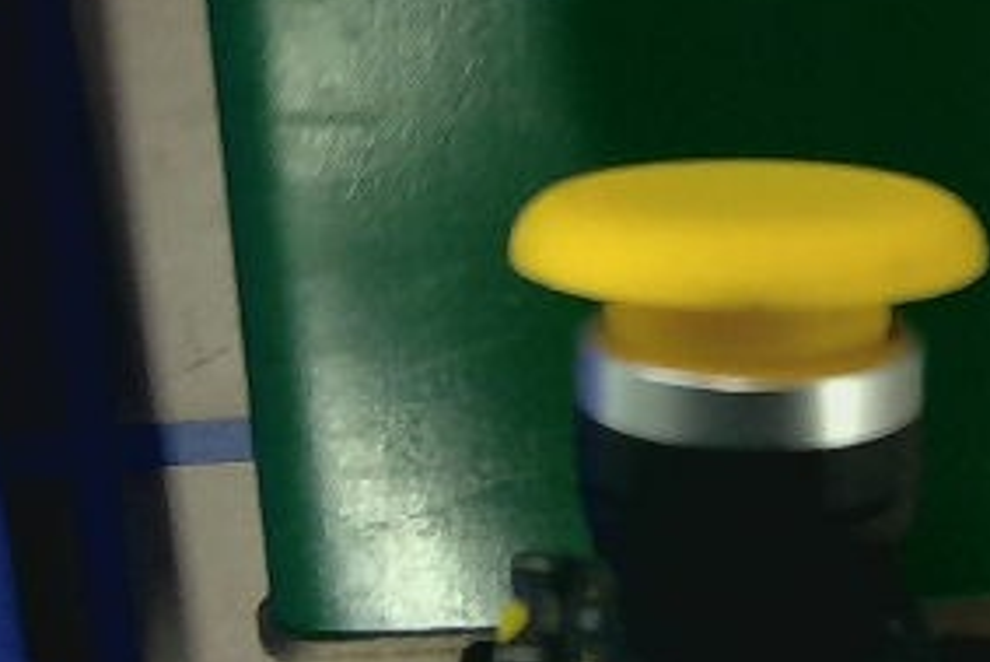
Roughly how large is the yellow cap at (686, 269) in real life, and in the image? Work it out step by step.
Actual size ≈ 4.8 cm
Endpoints: (519, 269), (981, 269)
Size in the image = 981 - 519 = 462 px
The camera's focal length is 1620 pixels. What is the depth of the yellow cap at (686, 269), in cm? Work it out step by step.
Distance = focal length × actual size / size in the image = 1620 × 4.8 / 462 = 16.8 cm
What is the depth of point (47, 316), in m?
0.34
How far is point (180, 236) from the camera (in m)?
0.34
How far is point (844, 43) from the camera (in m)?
0.27
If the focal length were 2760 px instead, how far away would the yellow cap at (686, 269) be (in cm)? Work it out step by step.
Distance = focal length × actual size / size in the image = 2760 × 4.8 / 462 = 28.7 cm
